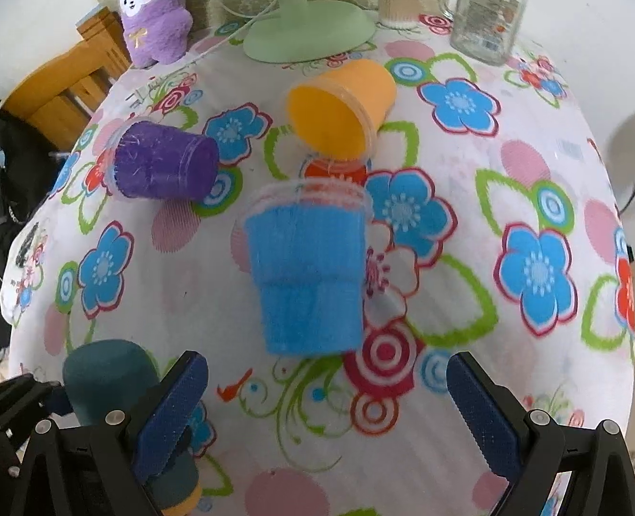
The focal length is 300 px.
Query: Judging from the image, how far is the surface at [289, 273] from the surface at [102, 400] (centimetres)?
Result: 11.6 centimetres
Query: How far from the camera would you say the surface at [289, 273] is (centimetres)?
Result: 13.8 centimetres
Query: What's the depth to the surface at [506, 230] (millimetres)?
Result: 187 millimetres
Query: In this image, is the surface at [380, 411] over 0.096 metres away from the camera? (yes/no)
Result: yes
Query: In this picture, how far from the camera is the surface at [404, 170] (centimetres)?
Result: 21.5 centimetres
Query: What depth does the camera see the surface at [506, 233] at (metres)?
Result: 0.186 metres
